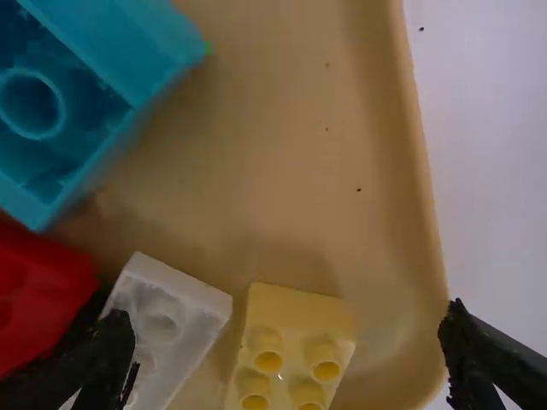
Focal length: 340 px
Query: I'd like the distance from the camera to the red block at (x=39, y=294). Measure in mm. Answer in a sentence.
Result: The depth of the red block at (x=39, y=294) is 85 mm.
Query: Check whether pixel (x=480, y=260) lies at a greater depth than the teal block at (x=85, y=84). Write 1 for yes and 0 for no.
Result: 1
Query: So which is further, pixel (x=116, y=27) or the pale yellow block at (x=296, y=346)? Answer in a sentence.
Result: Out of pixel (x=116, y=27) and the pale yellow block at (x=296, y=346), the one further from the camera is the pale yellow block at (x=296, y=346).
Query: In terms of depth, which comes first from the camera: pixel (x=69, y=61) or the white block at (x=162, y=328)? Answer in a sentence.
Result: When pixel (x=69, y=61) and the white block at (x=162, y=328) are compared by distance to the camera, the closer is pixel (x=69, y=61).
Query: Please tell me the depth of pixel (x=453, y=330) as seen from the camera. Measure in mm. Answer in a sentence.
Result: In camera coordinates, pixel (x=453, y=330) has a depth of 84 mm.
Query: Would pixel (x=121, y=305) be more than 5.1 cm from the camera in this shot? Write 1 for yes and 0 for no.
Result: 1
